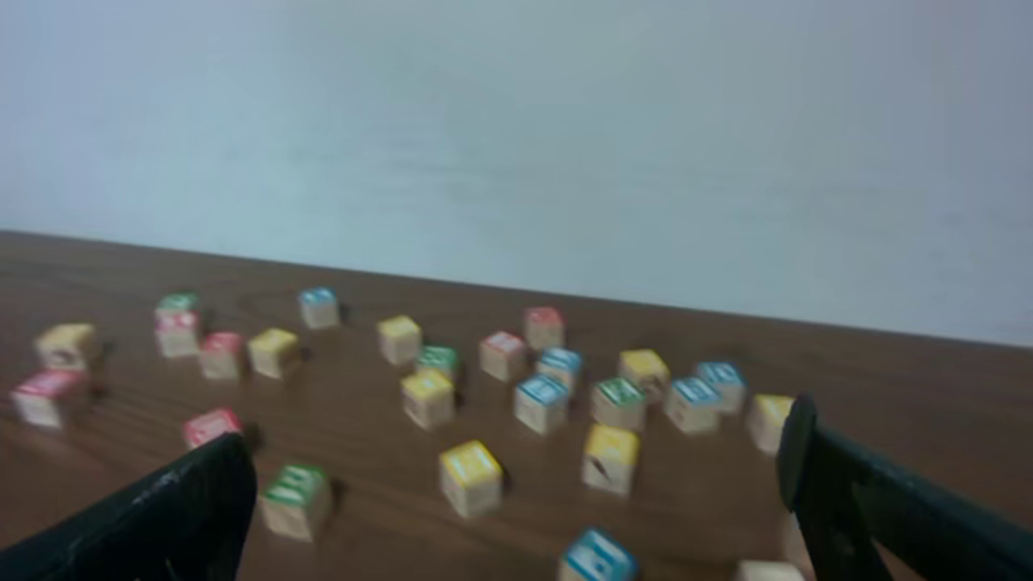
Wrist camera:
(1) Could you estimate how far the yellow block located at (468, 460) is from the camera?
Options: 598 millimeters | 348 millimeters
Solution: 348 millimeters
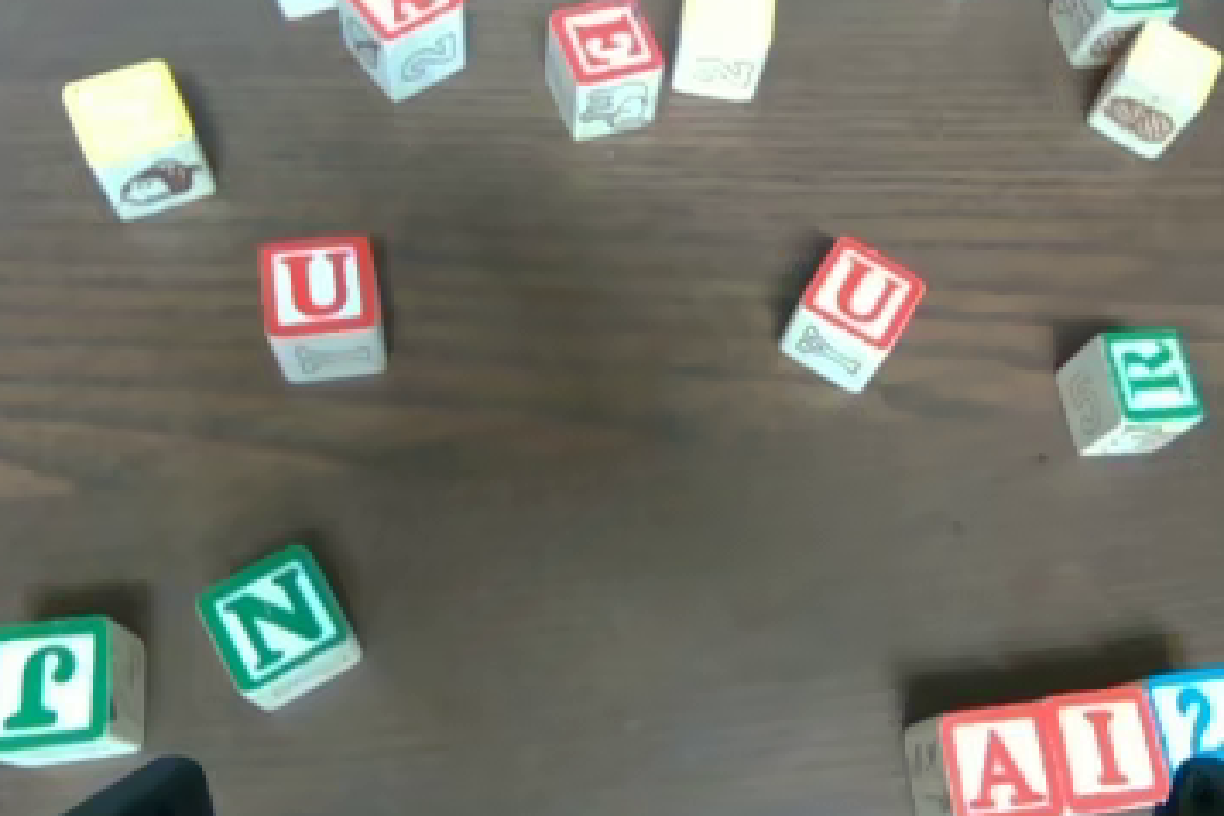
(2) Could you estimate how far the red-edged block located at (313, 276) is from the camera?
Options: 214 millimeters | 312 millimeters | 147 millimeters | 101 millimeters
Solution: 312 millimeters
